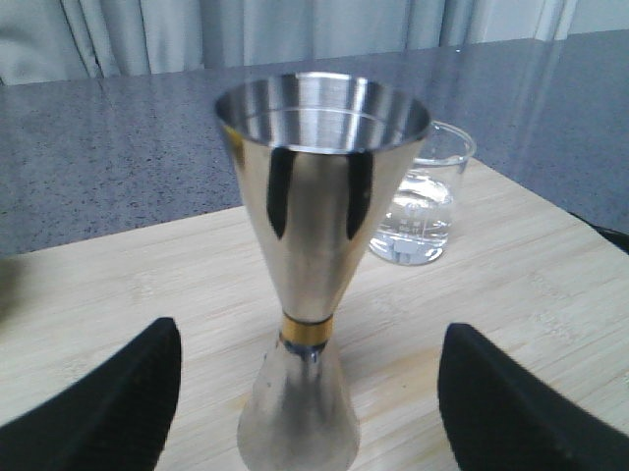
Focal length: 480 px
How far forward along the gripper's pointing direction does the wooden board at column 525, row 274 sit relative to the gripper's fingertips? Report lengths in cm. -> About 12.1 centimetres.
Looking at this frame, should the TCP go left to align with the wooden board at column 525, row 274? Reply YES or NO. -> NO.
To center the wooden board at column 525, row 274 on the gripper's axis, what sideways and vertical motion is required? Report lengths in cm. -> Right: 10.8 centimetres, down: 4.2 centimetres.
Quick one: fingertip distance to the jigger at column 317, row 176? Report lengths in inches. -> About 1.9 inches.
